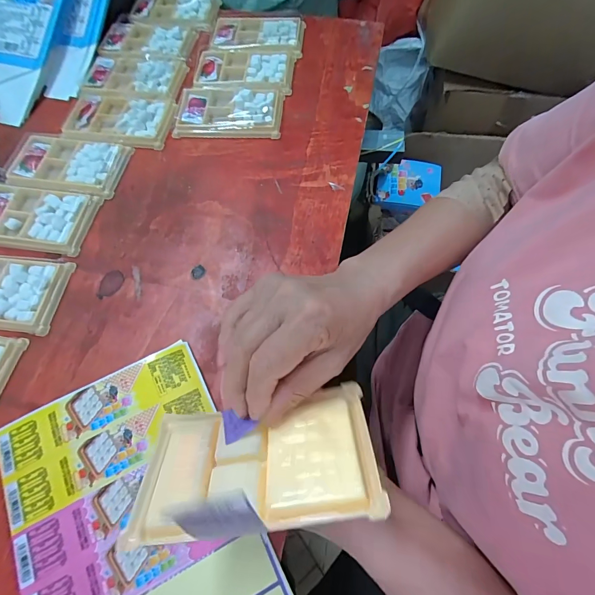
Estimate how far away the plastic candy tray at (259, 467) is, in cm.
19.7
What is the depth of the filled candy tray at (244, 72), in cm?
45.2
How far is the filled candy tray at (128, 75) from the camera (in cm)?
46.2
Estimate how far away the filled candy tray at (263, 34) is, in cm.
48.7
